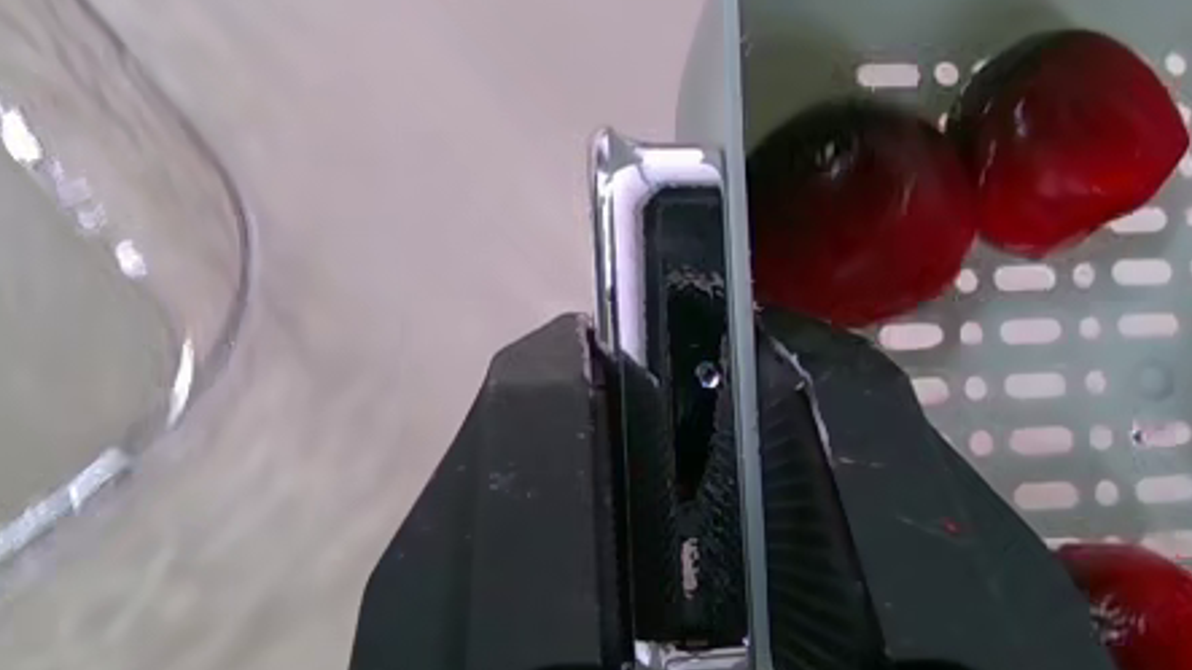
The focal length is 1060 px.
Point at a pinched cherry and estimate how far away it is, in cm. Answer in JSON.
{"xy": [1066, 130], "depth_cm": 12.4}
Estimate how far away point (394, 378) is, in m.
0.27
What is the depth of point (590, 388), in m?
0.08
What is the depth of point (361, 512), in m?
0.26
